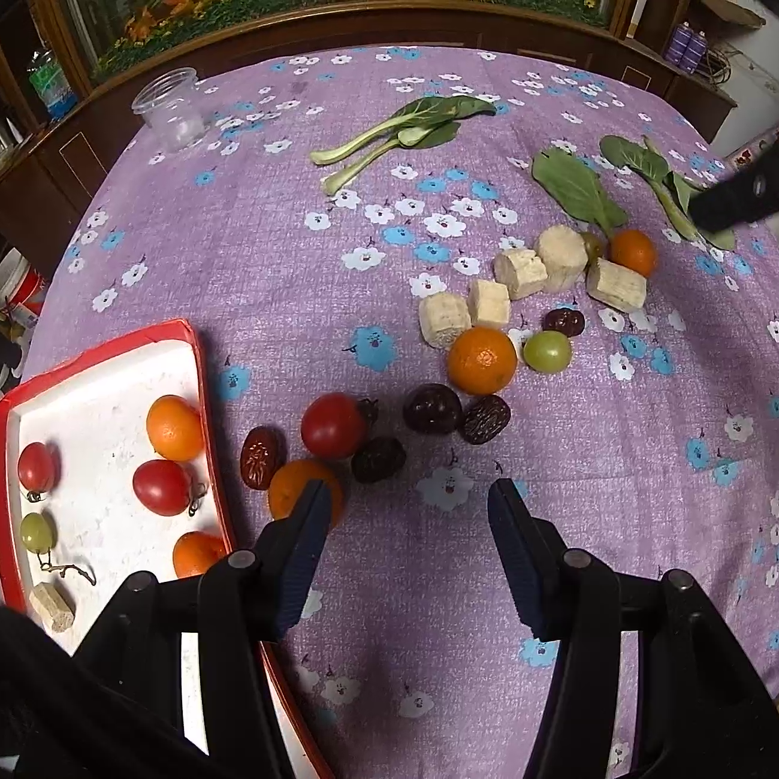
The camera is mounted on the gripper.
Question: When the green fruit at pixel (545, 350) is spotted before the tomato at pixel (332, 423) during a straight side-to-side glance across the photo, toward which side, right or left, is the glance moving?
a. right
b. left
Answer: b

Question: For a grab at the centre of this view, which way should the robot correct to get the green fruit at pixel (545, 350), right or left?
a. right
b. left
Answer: a

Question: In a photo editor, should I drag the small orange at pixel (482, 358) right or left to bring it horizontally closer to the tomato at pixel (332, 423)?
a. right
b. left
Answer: b

